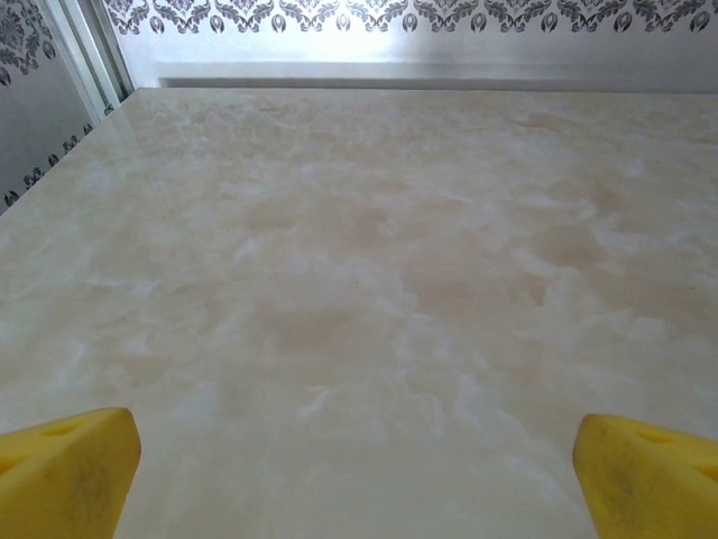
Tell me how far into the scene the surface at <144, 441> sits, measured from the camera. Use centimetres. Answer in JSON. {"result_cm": 17.4}
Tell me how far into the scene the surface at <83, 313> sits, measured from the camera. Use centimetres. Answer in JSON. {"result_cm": 22.3}
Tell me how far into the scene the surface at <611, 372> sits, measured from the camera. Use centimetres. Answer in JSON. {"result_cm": 18.6}
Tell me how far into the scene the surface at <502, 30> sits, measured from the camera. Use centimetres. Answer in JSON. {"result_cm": 38.6}
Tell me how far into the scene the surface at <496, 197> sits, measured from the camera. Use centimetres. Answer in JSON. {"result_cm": 27.6}
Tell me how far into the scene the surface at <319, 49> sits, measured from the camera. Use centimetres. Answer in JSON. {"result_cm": 41.7}
